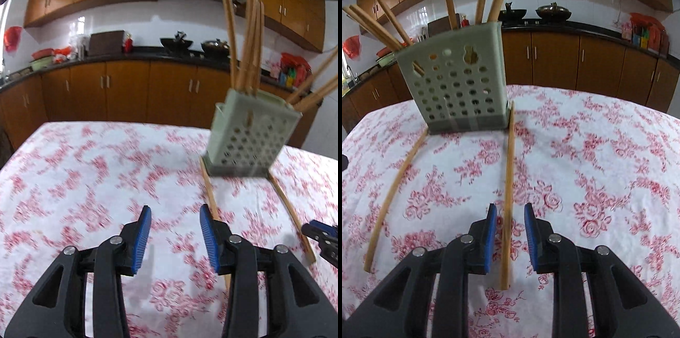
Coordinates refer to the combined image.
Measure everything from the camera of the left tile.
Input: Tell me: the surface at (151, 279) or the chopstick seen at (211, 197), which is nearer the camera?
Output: the surface at (151, 279)
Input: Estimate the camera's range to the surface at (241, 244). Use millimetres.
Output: 69 mm
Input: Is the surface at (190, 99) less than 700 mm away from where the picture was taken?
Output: no
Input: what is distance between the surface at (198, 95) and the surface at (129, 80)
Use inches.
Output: 23.6 in
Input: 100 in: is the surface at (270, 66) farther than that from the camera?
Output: no
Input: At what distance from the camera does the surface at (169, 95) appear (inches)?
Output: 49.5 in
